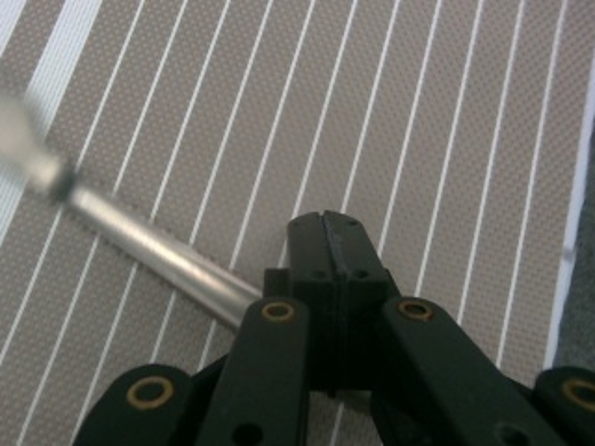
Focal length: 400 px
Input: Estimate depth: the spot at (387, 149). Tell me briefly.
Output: About 4.7 inches.
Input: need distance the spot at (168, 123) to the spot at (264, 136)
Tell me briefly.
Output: roughly 1.1 inches
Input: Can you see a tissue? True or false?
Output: False
